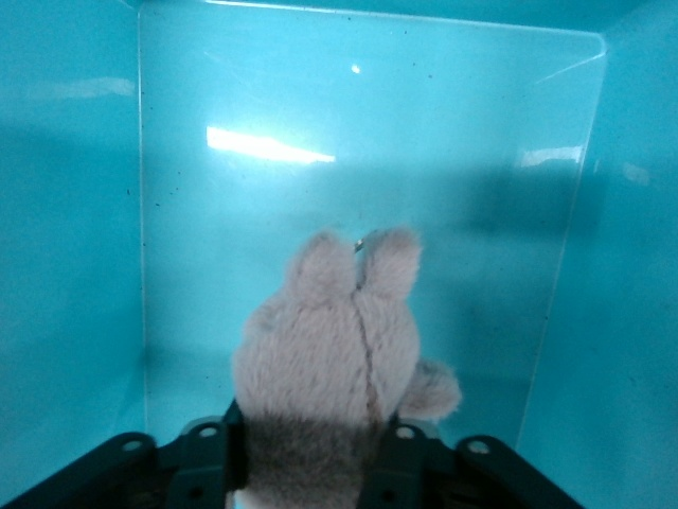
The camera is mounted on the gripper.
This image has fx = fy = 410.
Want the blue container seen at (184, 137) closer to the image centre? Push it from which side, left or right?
Left
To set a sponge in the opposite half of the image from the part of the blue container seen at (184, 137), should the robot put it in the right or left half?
Right
